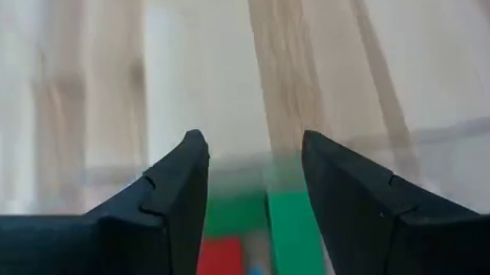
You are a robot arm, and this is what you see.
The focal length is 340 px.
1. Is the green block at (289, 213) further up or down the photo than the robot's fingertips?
In the photo, the green block at (289, 213) appears further down.
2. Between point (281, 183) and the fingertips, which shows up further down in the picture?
In the picture, point (281, 183) appears further down.
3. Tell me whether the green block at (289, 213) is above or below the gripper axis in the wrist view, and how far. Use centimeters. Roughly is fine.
Offset is 9 centimetres down.
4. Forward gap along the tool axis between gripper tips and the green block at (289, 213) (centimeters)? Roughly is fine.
Looks like 8 centimetres.
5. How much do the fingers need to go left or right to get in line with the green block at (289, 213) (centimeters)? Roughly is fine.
Close to 3 centimetres to the right.
